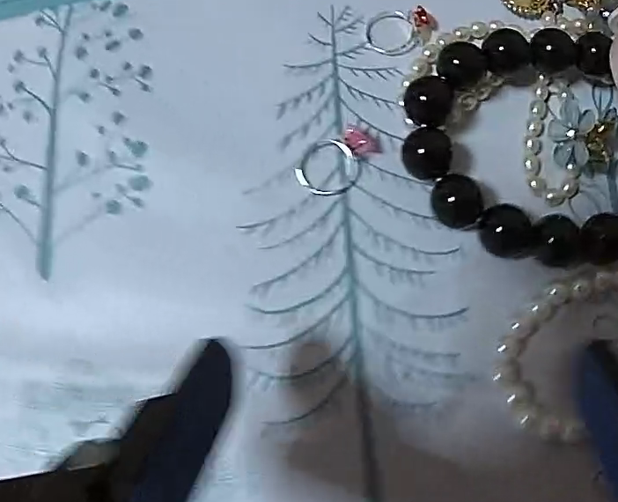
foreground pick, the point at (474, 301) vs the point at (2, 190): the point at (474, 301)
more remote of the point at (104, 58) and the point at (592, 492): the point at (104, 58)
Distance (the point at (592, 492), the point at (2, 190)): 8.6 in
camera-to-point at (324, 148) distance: 6.4 in
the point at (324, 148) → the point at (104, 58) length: 3.5 in
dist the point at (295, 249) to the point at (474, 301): 2.1 in
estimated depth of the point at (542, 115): 6.2 in
